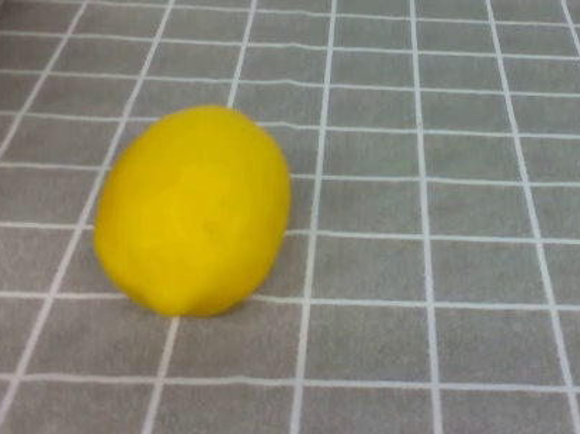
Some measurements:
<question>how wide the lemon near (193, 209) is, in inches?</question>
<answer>That'd be about 2.3in.</answer>
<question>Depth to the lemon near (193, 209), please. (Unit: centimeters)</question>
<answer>25.5cm, roughly.</answer>
